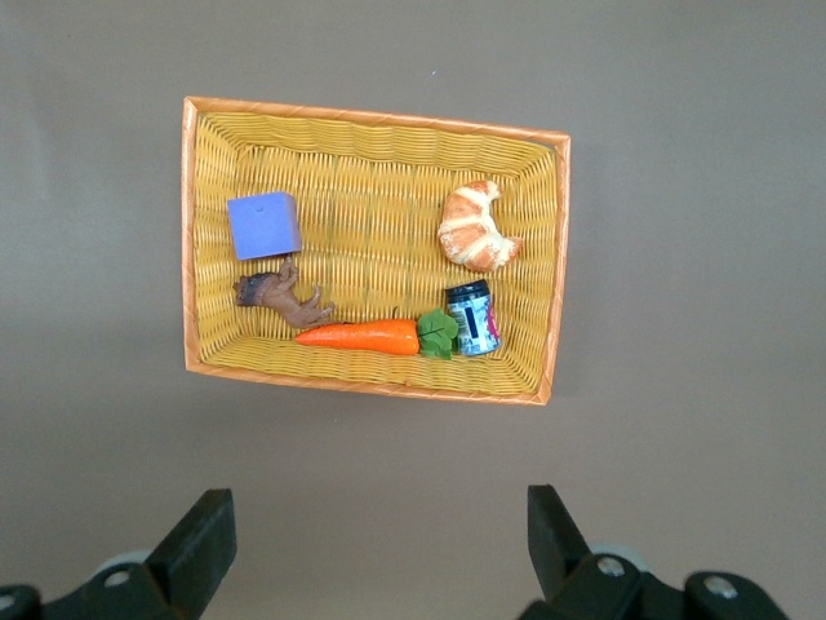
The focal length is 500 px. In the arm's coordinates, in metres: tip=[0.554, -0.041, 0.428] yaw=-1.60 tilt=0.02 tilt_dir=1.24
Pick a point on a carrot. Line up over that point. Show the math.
Carrot: pixel (389, 335)
Spot straight below the gripper: (411, 328)
Gap right in the image ≈ -0.024 m
Gap up in the image ≈ -0.008 m
Image right, in the arm's axes = (cos(yaw), sin(yaw)) = (cos(-1.60), sin(-1.60)) = (-0.029, -1.000)
Image up, in the arm's axes = (-sin(yaw), cos(yaw)) = (1.000, -0.029)
Move = gap right × image right + gap up × image up = -0.024 × (-0.029, -1.000) + (-0.008) × (1.000, -0.029) = (-0.007, 0.024) m
Goal = tip + move = (0.554, -0.041) + (-0.007, 0.024) = (0.547, -0.017) m
Distance to move = √((-0.007)² + 0.024²) = 0.025 m
Already lined up (within 0.02 m)? 0.025 ≥ 0.02, so no
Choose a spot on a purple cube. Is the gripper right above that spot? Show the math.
Purple cube: pixel (262, 220)
Spot straight below the gripper: (411, 328)
Gap right in the image ≈ -0.145 m
Gap up in the image ≈ 0.116 m
Image right, in the arm's axes = (cos(yaw), sin(yaw)) = (cos(-1.60), sin(-1.60)) = (-0.029, -1.000)
Image up, in the arm's axes = (-sin(yaw), cos(yaw)) = (1.000, -0.029)
Move = gap right × image right + gap up × image up = -0.145 × (-0.029, -1.000) + 0.116 × (1.000, -0.029) = (0.120, 0.142) m
Goal = tip + move = (0.554, -0.041) + (0.120, 0.142) = (0.674, 0.101) m
Distance to move = √(0.120² + 0.142²) = 0.186 m
Lined up (within 0.02 m)? 0.186 ≥ 0.02, so no
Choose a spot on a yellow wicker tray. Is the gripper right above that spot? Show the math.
Yellow wicker tray: pixel (371, 177)
Spot straight below the gripper: (411, 328)
Gap right in the image ≈ -0.042 m
Gap up in the image ≈ 0.166 m
Image right, in the arm's axes = (cos(yaw), sin(yaw)) = (cos(-1.60), sin(-1.60)) = (-0.029, -1.000)
Image up, in the arm's axes = (-sin(yaw), cos(yaw)) = (1.000, -0.029)
Move = gap right × image right + gap up × image up = -0.042 × (-0.029, -1.000) + 0.166 × (1.000, -0.029) = (0.167, 0.037) m
Goal = tip + move = (0.554, -0.041) + (0.167, 0.037) = (0.721, -0.004) m
Distance to move = √(0.167² + 0.037²) = 0.171 m
Lined up (within 0.02 m)? 0.171 ≥ 0.02, so no
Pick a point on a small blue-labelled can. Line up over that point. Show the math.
Small blue-labelled can: pixel (469, 300)
Spot straight below the gripper: (411, 328)
Gap right in the image ≈ 0.063 m
Gap up in the image ≈ 0.030 m
Image right, in the arm's axes = (cos(yaw), sin(yaw)) = (cos(-1.60), sin(-1.60)) = (-0.029, -1.000)
Image up, in the arm's axes = (-sin(yaw), cos(yaw)) = (1.000, -0.029)
Move = gap right × image right + gap up × image up = 0.063 × (-0.029, -1.000) + 0.030 × (1.000, -0.029) = (0.028, -0.064) m
Goal = tip + move = (0.554, -0.041) + (0.028, -0.064) = (0.582, -0.105) m
Distance to move = √(0.028² + (-0.064)²) = 0.070 m
Already lined up (within 0.02 m)? 0.070 ≥ 0.02, so no
